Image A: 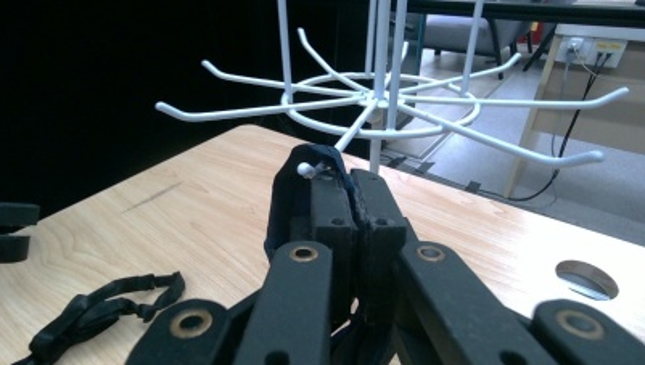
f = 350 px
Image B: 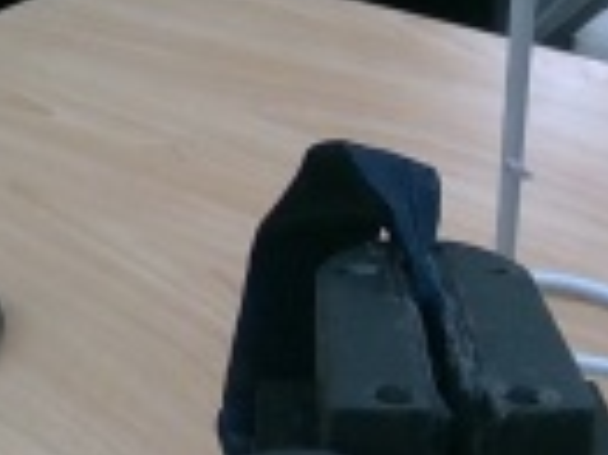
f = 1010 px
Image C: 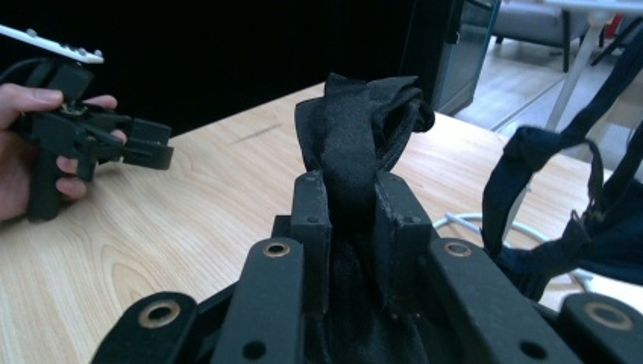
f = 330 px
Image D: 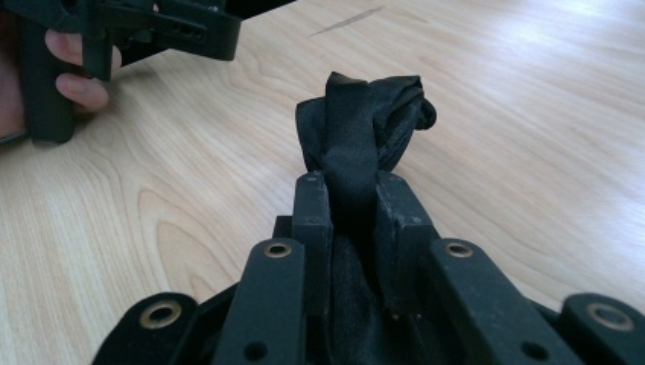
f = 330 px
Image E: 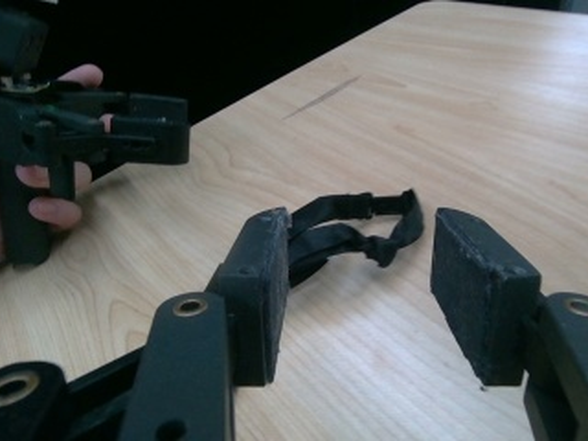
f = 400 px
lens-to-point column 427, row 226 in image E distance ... 22 cm.
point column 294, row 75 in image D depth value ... 26 cm.
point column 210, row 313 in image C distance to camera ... 6 cm.
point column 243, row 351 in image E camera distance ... 8 cm.
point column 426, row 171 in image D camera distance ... 19 cm.
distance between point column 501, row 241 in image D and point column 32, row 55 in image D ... 27 cm.
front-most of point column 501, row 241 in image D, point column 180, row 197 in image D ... Point column 501, row 241 in image D.
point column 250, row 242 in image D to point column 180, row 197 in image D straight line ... 5 cm.
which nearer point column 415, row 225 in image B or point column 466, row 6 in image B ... Point column 415, row 225 in image B.
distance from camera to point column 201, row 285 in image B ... 37 cm.
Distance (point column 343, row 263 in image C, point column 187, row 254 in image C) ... 23 cm.
